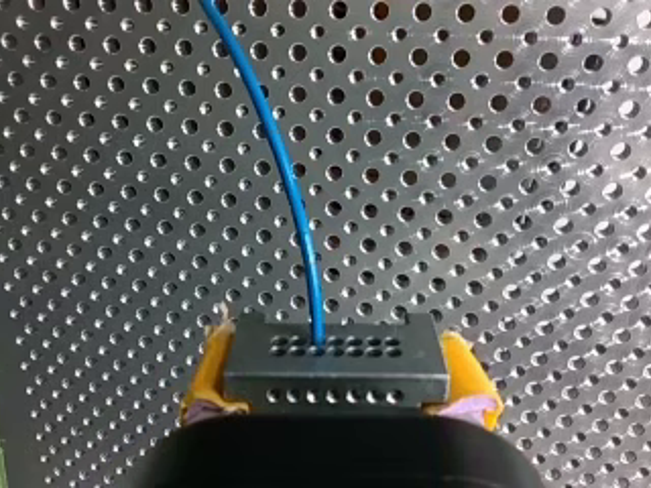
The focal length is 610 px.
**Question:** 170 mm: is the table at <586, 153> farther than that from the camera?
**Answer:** Yes

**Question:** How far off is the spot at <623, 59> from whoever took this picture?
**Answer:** The spot at <623, 59> is at a depth of 285 mm.

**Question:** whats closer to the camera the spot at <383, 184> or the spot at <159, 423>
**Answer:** Between the spot at <383, 184> and the spot at <159, 423>, the one closer to the camera is the spot at <383, 184>.

